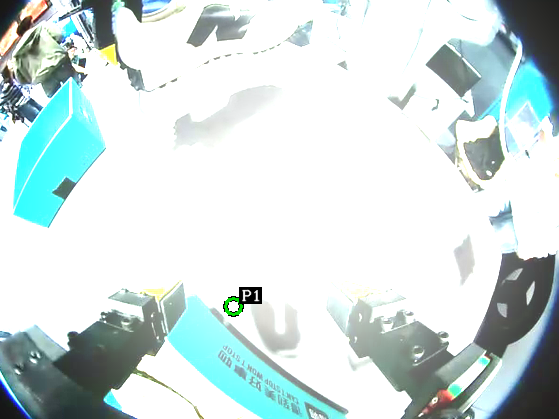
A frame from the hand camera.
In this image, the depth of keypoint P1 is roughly 258mm.
